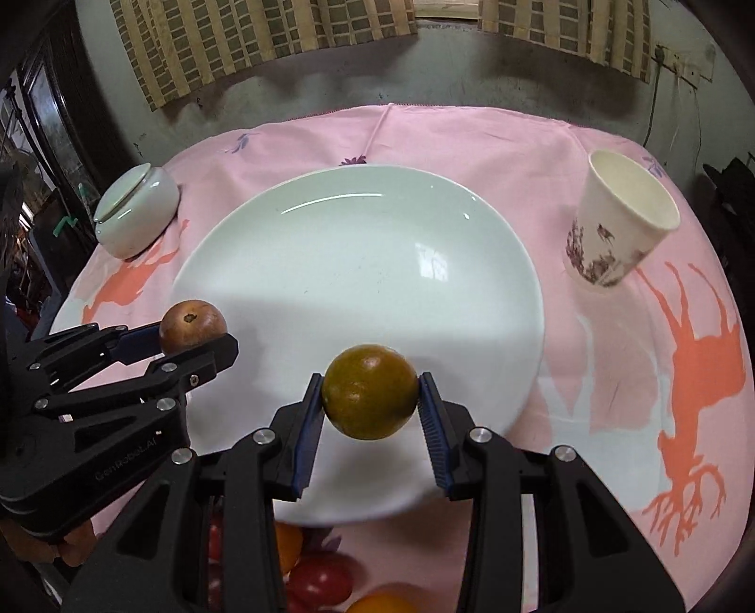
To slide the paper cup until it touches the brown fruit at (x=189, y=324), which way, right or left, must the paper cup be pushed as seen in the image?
Left.
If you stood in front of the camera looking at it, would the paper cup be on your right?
No.
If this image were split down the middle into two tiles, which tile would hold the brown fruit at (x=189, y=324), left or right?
Left.
